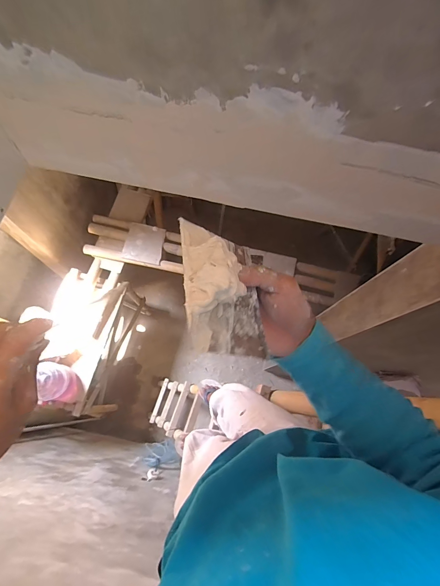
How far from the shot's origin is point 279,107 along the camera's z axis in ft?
1.236

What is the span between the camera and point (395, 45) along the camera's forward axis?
292mm

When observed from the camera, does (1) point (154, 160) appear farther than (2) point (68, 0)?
Yes

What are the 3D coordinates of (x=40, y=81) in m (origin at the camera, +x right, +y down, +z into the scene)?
(-0.246, -0.290, 0.409)

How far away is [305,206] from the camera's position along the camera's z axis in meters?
0.563

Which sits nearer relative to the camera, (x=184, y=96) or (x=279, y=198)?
(x=184, y=96)

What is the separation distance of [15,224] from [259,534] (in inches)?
109.28

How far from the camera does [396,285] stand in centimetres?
112.1

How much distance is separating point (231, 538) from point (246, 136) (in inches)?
19.46

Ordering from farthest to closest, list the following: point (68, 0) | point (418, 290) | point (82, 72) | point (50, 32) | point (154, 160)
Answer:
1. point (418, 290)
2. point (154, 160)
3. point (82, 72)
4. point (50, 32)
5. point (68, 0)

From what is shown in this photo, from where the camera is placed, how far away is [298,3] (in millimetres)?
276

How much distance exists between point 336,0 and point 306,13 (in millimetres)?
27

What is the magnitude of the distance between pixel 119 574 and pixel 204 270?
1.302m

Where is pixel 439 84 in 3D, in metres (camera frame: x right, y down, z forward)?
(0.235, -0.223, 0.319)

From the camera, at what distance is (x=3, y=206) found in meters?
0.551

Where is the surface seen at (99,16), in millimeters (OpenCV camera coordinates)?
(-129, -296, 319)

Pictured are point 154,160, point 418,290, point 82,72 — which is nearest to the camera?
point 82,72

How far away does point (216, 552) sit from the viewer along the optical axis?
286mm

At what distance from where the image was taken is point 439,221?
540mm

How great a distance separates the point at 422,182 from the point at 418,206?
0.249 ft

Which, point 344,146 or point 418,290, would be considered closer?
point 344,146

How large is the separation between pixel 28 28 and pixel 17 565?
1.378 m

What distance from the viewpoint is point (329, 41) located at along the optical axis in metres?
0.300
